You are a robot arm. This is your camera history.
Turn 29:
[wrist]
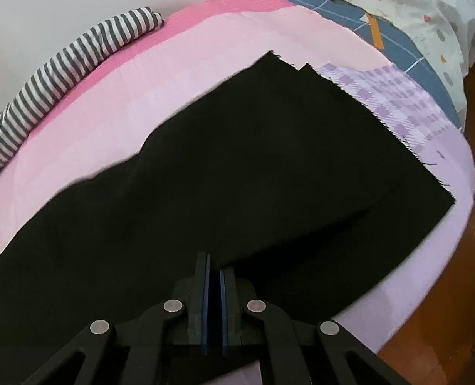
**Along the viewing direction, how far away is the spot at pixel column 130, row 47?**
About 359mm.

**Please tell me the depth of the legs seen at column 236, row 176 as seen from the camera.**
About 158mm.

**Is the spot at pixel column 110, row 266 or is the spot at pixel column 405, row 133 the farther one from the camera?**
The spot at pixel column 405, row 133.

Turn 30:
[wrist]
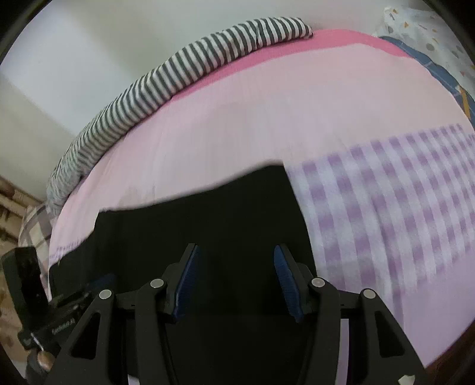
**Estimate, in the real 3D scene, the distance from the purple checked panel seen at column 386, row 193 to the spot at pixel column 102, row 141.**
About 533mm.

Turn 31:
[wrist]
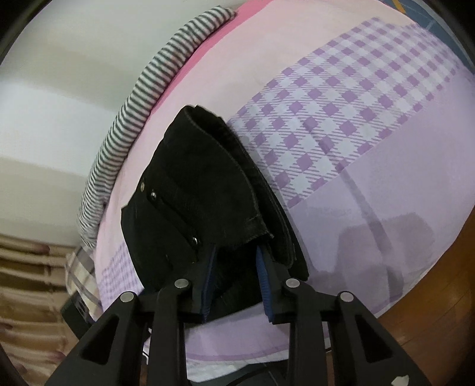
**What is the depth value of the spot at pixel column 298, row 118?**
About 156mm.

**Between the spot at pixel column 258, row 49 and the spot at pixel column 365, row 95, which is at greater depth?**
The spot at pixel column 258, row 49.

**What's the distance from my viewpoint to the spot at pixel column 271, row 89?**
About 181mm.

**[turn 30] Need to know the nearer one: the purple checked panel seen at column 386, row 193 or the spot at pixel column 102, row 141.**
The purple checked panel seen at column 386, row 193.

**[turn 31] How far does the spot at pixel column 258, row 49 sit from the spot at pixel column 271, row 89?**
About 109mm.

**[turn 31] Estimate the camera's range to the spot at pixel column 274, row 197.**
About 157mm.

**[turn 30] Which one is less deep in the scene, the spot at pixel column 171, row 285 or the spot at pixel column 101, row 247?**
The spot at pixel column 171, row 285.

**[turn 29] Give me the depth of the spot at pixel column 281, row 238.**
About 132mm.

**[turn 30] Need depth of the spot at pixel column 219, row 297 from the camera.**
About 131mm.

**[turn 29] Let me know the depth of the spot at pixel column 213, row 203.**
About 150mm.

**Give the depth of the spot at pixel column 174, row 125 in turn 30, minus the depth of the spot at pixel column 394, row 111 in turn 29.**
97mm.

